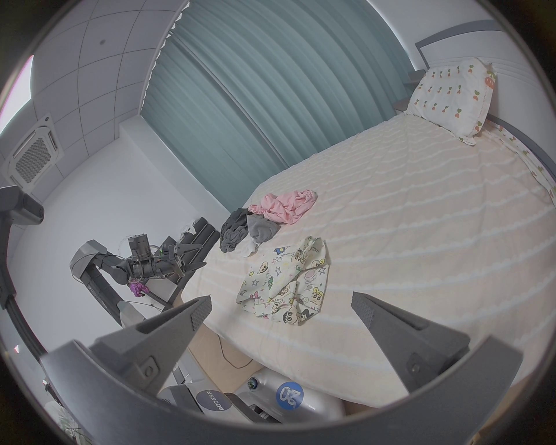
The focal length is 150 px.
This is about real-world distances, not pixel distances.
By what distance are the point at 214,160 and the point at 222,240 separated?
5.402 ft

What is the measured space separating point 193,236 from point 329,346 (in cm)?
263.7

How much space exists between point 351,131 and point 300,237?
4.447ft

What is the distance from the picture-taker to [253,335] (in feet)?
1.22

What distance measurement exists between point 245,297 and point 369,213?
48.4 cm

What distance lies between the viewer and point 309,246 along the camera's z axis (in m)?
0.44

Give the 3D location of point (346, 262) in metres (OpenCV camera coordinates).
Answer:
(0.182, 0.105, 0.369)

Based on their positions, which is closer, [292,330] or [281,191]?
[292,330]

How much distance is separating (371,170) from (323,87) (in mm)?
1133

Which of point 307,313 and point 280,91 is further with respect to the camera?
point 280,91

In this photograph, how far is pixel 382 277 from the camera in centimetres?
27.8

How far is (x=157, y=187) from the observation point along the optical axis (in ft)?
6.80

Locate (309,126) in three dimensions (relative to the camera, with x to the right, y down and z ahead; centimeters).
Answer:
(32.6, -99.9, 137.9)

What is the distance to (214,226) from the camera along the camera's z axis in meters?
2.68

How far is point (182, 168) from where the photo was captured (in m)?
2.36

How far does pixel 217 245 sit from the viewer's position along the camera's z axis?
1183 mm

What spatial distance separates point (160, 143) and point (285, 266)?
313.1 centimetres

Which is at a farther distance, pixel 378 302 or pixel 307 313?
pixel 307 313

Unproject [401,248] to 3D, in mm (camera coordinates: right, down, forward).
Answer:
(290, 60, 286)

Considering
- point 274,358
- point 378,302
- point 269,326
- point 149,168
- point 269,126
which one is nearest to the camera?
point 378,302

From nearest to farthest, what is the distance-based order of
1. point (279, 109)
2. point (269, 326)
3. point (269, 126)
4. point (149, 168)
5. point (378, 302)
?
point (378, 302)
point (269, 326)
point (279, 109)
point (269, 126)
point (149, 168)

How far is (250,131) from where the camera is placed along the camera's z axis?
5.226 ft

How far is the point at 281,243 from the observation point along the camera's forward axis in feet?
2.06
